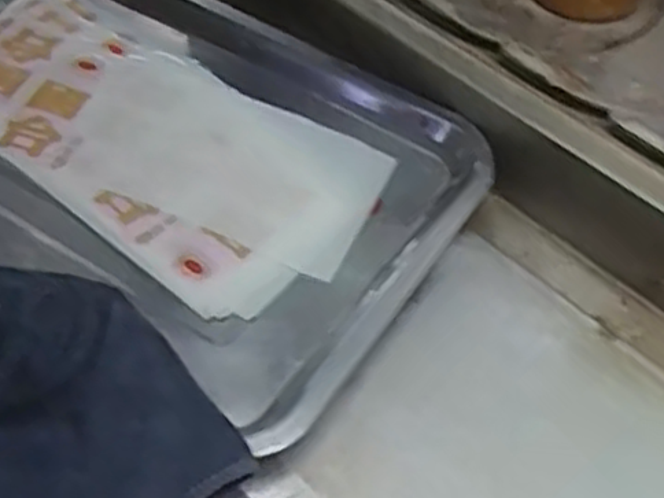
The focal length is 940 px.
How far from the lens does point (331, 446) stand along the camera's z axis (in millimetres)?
426

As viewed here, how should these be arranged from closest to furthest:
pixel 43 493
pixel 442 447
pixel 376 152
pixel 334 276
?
pixel 43 493, pixel 442 447, pixel 334 276, pixel 376 152

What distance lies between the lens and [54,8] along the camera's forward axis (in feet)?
2.024

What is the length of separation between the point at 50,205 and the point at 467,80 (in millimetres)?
255

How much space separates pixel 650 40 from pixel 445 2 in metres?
0.129

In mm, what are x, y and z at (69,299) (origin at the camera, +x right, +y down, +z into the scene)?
(-114, 22, 399)

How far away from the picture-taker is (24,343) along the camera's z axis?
0.386 m

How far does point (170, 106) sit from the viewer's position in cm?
56.3

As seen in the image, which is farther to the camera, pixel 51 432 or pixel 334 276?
pixel 334 276

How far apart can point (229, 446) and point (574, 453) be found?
0.535ft

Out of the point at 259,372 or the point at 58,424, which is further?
the point at 259,372

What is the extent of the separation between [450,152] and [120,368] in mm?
238

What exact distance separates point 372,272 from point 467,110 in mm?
133

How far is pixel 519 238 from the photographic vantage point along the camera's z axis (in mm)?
564

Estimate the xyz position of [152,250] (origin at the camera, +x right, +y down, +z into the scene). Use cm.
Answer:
(-9.4, 0.1, 48.8)

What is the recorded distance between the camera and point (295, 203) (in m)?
0.523

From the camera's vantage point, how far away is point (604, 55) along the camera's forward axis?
0.586m

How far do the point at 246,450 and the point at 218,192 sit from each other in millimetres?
179

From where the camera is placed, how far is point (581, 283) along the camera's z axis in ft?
1.800

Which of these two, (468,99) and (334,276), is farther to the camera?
(468,99)

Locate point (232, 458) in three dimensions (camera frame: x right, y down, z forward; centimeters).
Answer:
(-4.1, 8.6, 38.3)

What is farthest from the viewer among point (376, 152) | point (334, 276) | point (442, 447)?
point (376, 152)

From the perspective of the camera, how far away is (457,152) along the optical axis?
1.781 feet
